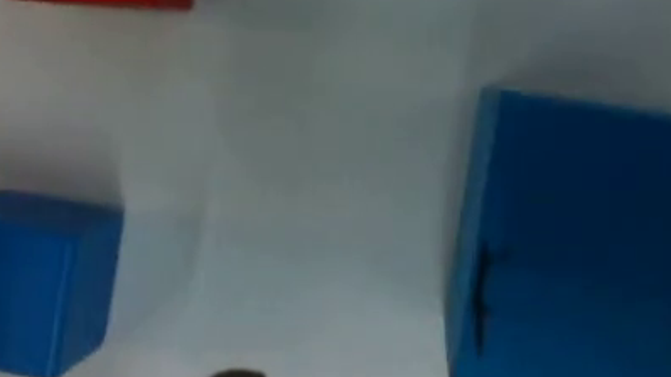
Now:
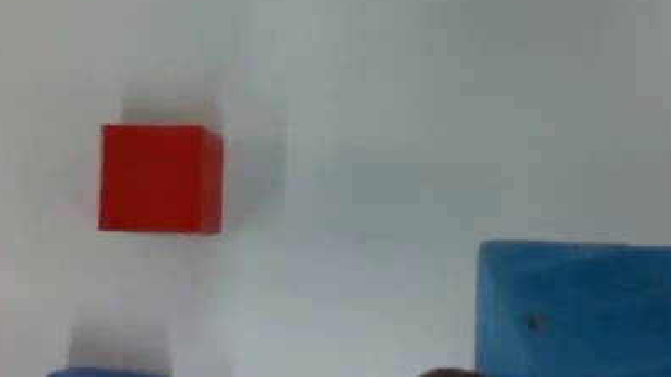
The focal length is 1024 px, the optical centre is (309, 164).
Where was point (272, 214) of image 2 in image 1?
out of view
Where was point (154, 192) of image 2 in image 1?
out of view
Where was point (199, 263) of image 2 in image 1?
[162, 52]
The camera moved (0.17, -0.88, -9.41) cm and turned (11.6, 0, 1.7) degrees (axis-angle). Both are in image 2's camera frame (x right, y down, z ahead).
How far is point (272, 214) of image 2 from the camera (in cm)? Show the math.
Match in image 1: out of view, so can't triangulate
Depth by eye ≈ 31.9 cm
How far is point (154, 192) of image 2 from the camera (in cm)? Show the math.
Match in image 1: out of view, so can't triangulate
Depth by eye ≈ 29.4 cm
